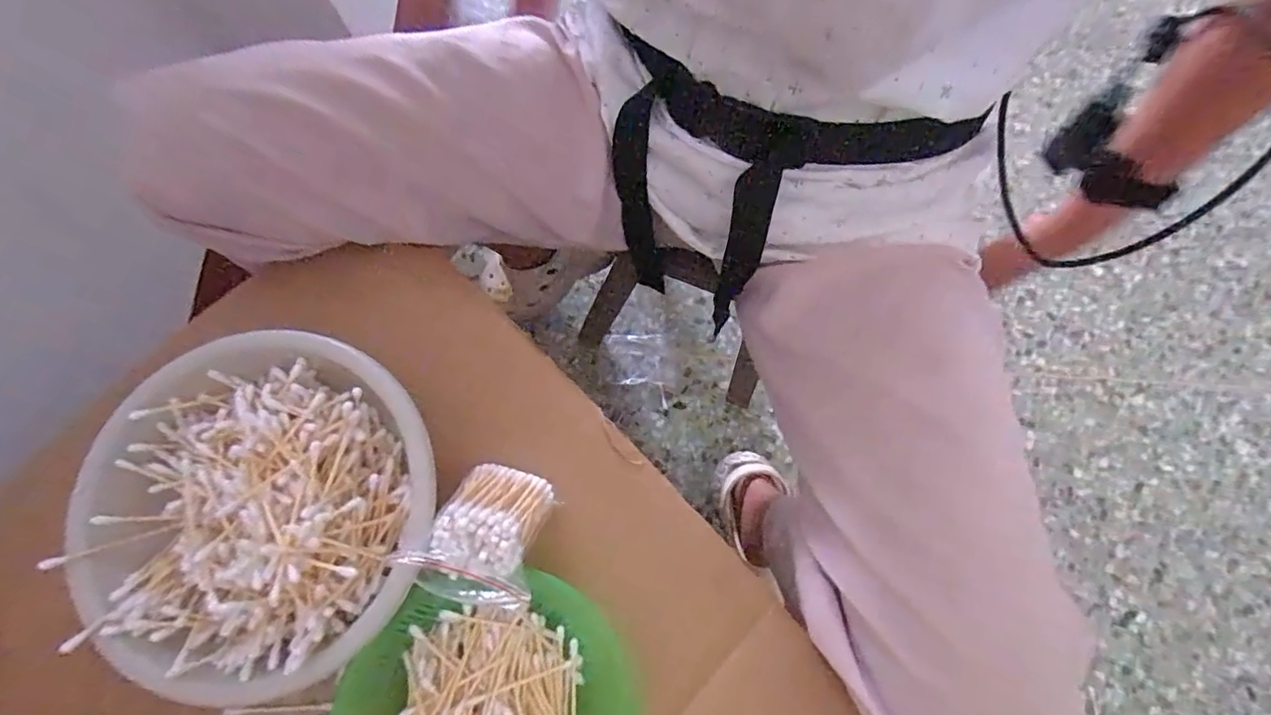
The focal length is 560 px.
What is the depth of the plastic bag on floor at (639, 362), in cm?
86.1
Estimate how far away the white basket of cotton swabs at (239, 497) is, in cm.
32.2
